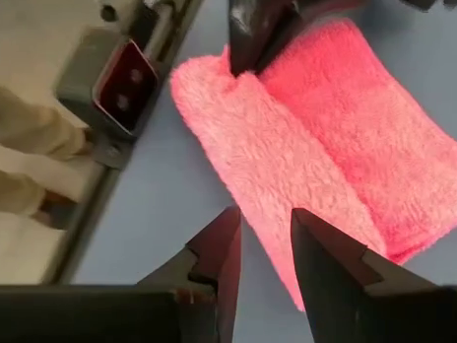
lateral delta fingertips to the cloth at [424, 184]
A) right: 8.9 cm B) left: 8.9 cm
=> A
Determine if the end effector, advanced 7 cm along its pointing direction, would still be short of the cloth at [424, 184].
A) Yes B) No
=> B
